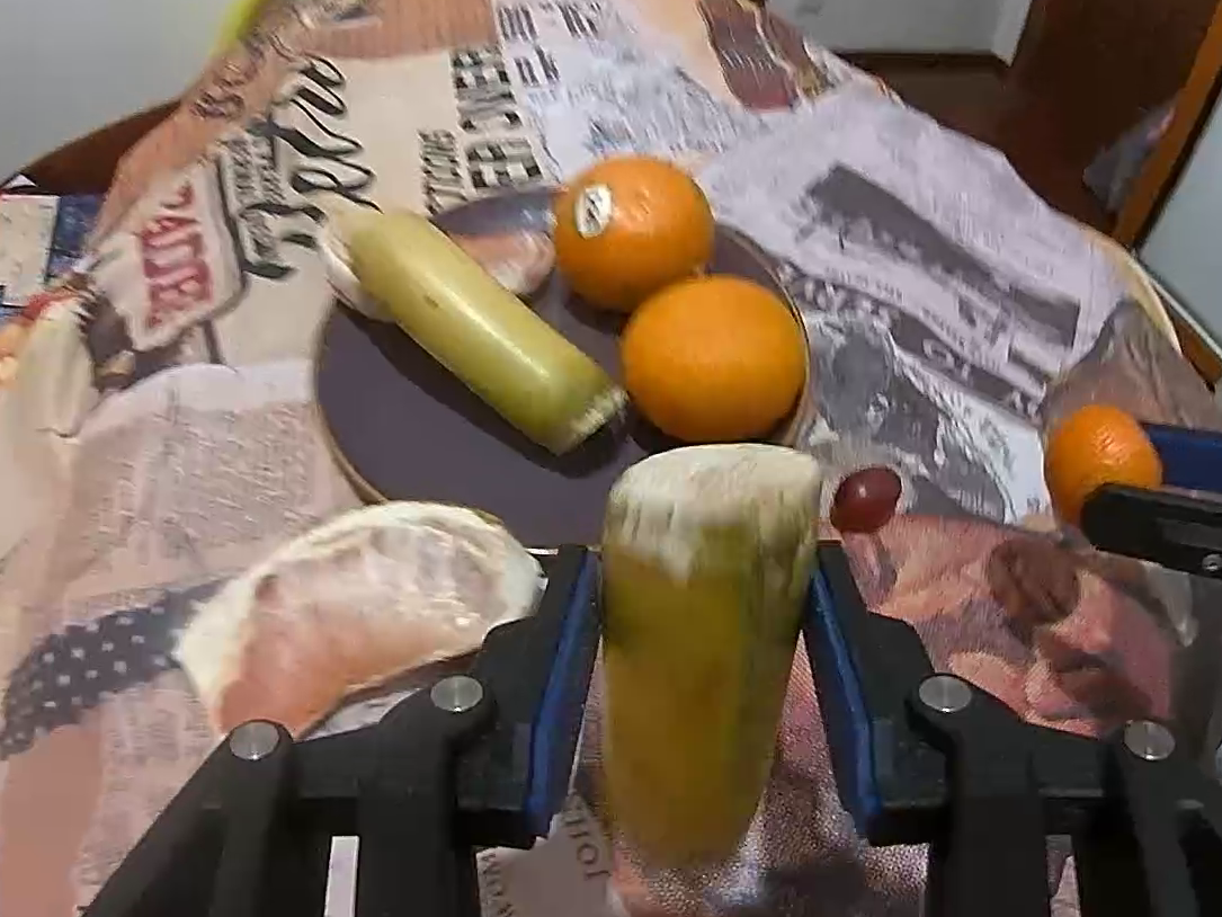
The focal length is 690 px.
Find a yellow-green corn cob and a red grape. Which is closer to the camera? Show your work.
Yellow-green corn cob: pixel (698, 642), depth: about 9.9 cm
Red grape: pixel (867, 496), depth: about 22.6 cm
Compare the depths: 9.9 < 22.6
Closer: yellow-green corn cob
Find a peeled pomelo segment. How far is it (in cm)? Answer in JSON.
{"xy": [366, 620], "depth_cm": 16.6}
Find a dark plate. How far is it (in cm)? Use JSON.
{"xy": [434, 406], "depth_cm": 24.3}
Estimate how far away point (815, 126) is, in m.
0.446
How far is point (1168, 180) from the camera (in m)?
1.146
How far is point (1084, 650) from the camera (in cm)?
19.4
